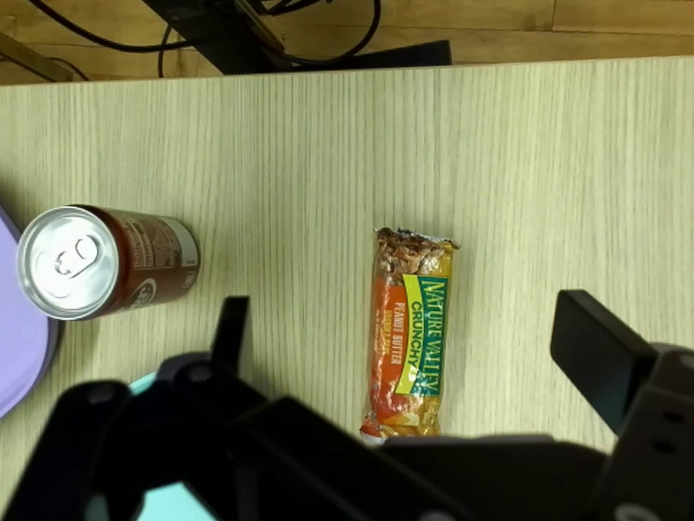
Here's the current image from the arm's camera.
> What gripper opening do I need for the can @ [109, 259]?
Approx. 0.050 m.
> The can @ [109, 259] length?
Approx. 0.105 m.
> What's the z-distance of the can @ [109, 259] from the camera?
Approx. 0.264 m.
